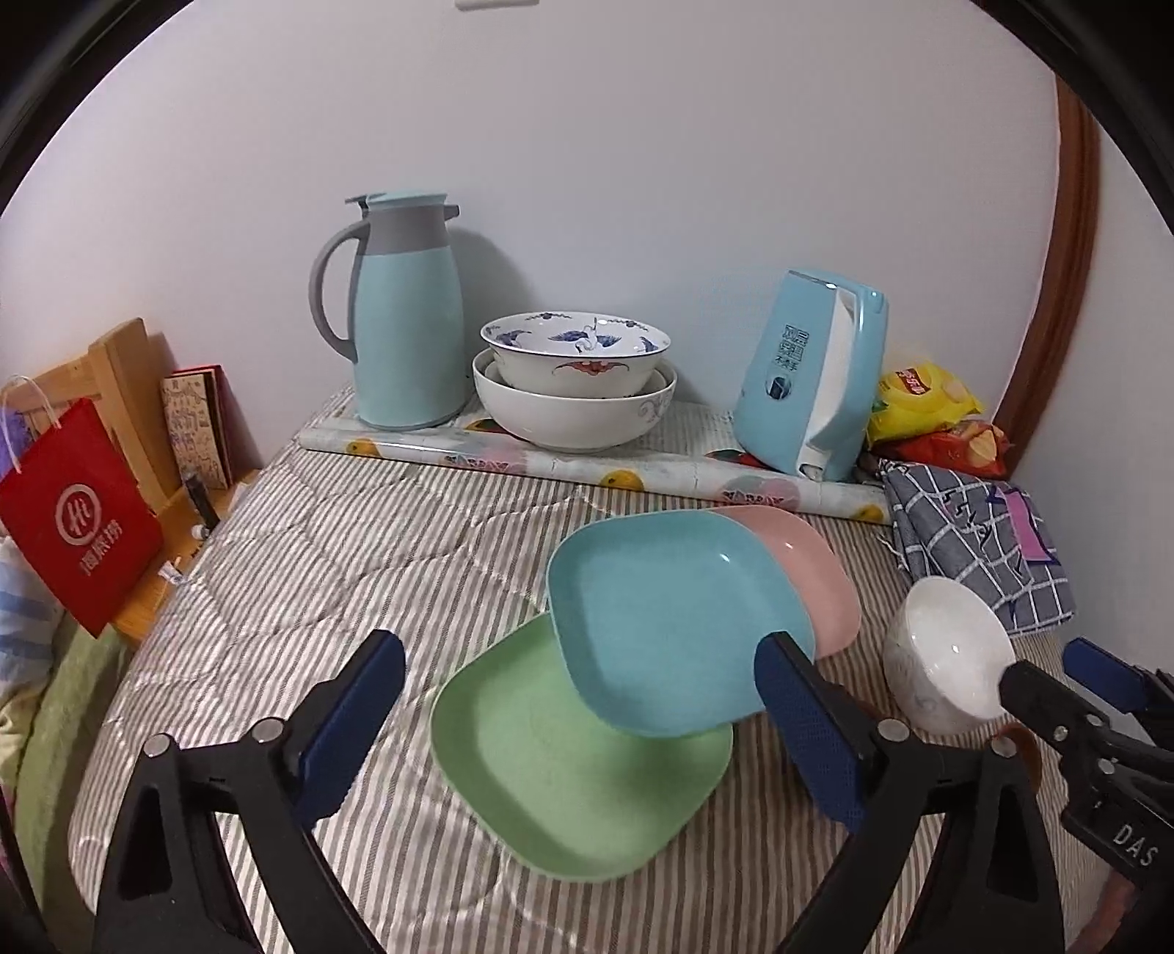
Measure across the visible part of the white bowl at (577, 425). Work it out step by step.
Real span ≈ 16.2 cm
Edges: (480, 397), (665, 411)
Span in pixels = √((665 − 480)² + (411 − 397)²) = 186 px
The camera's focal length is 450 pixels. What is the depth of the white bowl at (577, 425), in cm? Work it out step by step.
Depth = focal length × real span ÷ span in pixels = 450 × 16.2 ÷ 186 = 39.2 cm
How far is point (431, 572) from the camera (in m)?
0.314
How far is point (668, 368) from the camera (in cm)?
43.1
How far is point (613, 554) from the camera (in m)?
0.277
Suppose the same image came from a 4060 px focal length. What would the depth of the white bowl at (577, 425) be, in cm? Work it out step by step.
Depth = focal length × real span ÷ span in pixels = 4060 × 16.2 ÷ 186 = 353.6 cm
